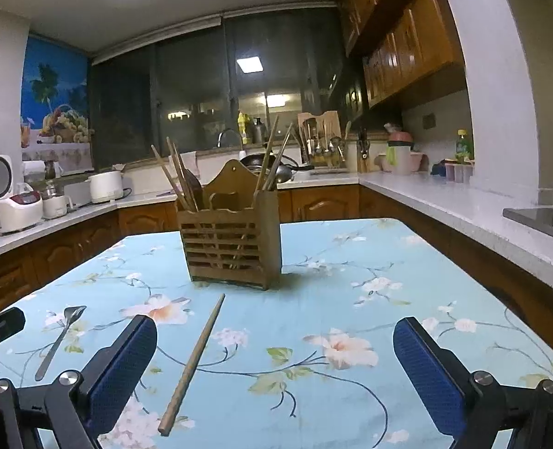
Along the viewing direction, how far away is pixel <57, 251>?
(A) 103.8 cm
(B) 189.5 cm
(C) 56.9 cm
Answer: (A) 103.8 cm
What distance is there between pixel <148, 76> and pixel <265, 98>?
(A) 107.4 cm
(B) 58.4 cm
Answer: (A) 107.4 cm
what depth is pixel <265, 98> at
(A) 371.7 cm
(B) 204.3 cm
(C) 676.0 cm
(D) 1229.4 cm
Answer: (B) 204.3 cm
Next: depth of pixel <323, 158> minus depth of pixel <491, 333>.
(A) 55.5 cm
(B) 155.3 cm
(C) 92.8 cm
(D) 259.9 cm
Answer: (B) 155.3 cm
Need depth of pixel <246, 345> from the camera.
(A) 52.6 cm
(B) 26.7 cm
(C) 37.5 cm
(D) 19.0 cm
Answer: (B) 26.7 cm
Given pixel <164, 240> and pixel <148, 76>, return the one closer to the camera.
(A) pixel <164, 240>
(B) pixel <148, 76>
Answer: (A) pixel <164, 240>
